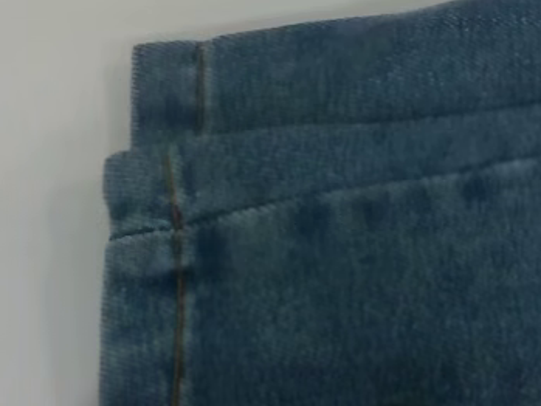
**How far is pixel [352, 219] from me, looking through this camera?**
201 millimeters

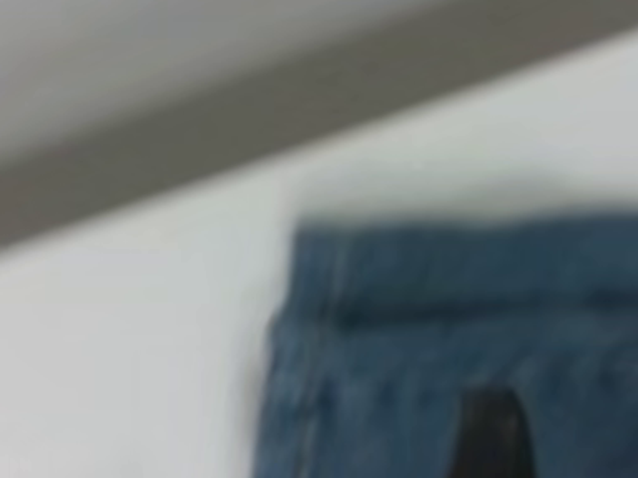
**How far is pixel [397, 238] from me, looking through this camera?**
342 millimeters

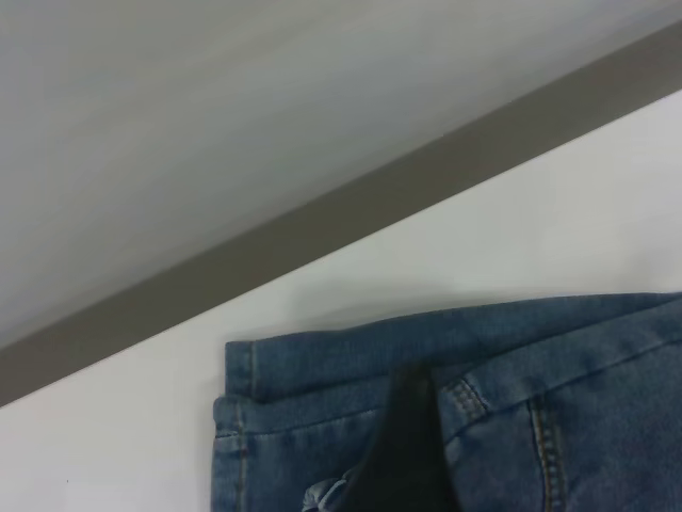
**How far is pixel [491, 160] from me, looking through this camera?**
402 millimeters

